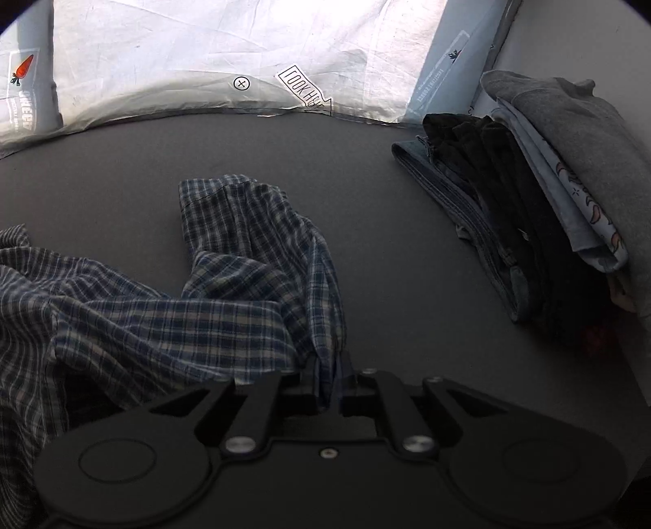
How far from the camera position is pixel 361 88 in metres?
0.49

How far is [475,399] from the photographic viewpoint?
7.6 cm

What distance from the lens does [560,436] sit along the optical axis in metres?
0.05

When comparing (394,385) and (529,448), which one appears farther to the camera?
(394,385)

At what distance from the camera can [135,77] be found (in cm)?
34.5

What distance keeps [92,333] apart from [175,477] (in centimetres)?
12.9

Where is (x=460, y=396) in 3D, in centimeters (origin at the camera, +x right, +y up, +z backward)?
(3.8, -3.4, -8.1)

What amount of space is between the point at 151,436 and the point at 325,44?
57.1cm

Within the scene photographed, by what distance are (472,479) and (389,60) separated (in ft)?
2.01

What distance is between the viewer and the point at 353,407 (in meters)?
0.10

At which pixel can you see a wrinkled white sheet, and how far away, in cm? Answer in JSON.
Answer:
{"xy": [203, 53], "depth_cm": 36.1}

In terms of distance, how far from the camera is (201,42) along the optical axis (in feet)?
1.12

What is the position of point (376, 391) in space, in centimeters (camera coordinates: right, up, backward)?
(1.4, -3.4, -8.9)

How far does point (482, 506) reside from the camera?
36 mm

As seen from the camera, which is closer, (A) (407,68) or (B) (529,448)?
(B) (529,448)

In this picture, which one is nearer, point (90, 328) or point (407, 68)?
point (90, 328)

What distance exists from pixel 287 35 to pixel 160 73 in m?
0.22

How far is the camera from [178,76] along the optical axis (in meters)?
0.38
